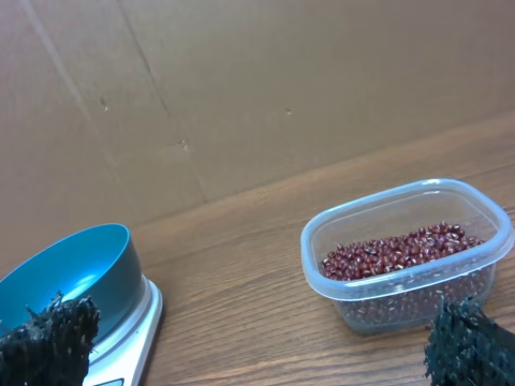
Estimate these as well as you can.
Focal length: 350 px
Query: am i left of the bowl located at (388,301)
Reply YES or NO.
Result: YES
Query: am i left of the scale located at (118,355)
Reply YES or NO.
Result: NO
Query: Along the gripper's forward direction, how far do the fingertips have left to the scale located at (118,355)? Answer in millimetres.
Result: 170
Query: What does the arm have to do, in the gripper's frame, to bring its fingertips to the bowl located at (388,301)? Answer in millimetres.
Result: right: 90, down: 112, forward: 131
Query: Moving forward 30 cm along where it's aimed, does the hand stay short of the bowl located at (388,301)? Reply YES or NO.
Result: NO
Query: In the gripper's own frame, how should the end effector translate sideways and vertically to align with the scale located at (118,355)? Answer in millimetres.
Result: left: 148, down: 217
